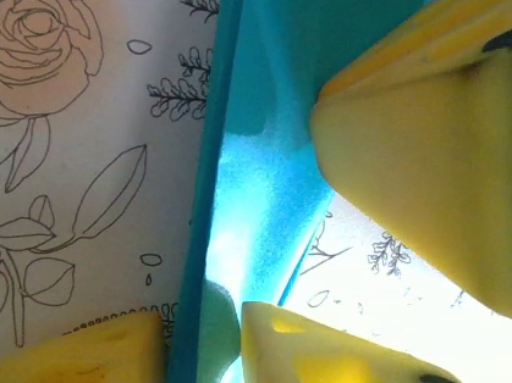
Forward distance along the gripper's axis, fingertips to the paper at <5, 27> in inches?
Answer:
0.4
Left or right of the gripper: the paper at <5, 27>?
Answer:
left
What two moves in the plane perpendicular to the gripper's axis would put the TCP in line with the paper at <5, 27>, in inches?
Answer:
left: 1.3, up: 2.2
